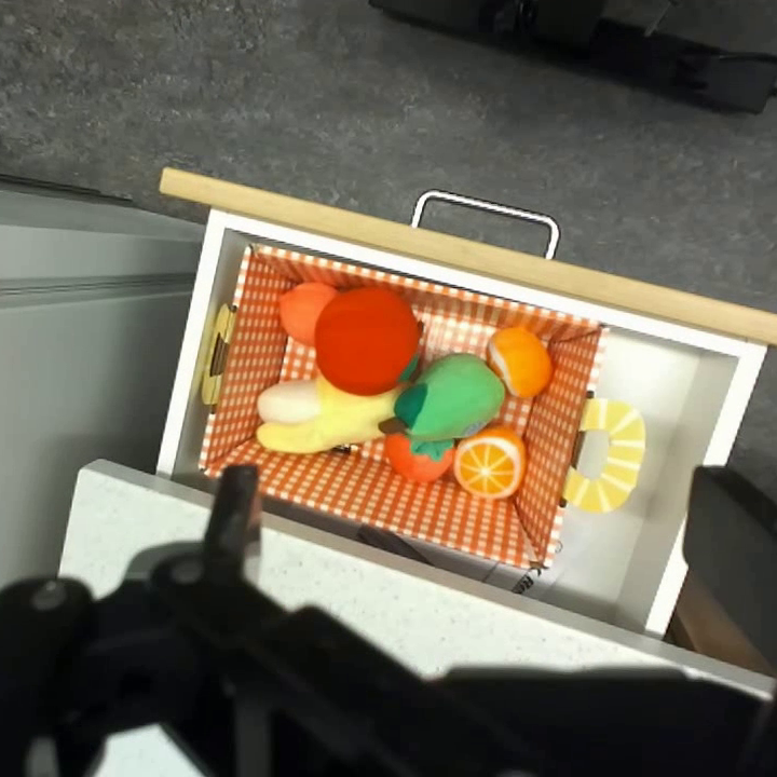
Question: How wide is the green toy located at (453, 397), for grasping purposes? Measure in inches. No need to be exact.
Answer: Around 3 inches across.

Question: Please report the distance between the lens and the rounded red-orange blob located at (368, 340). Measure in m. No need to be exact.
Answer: It's about 0.57 metres away.

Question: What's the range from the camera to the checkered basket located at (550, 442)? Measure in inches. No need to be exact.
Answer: That's 23 inches.

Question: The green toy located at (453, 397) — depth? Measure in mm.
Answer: 588 millimetres, roughly.

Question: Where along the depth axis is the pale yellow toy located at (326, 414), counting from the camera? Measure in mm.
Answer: Somewhere near 626 millimetres.

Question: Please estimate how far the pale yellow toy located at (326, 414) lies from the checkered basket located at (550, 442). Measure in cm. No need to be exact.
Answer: I get 17 centimetres.

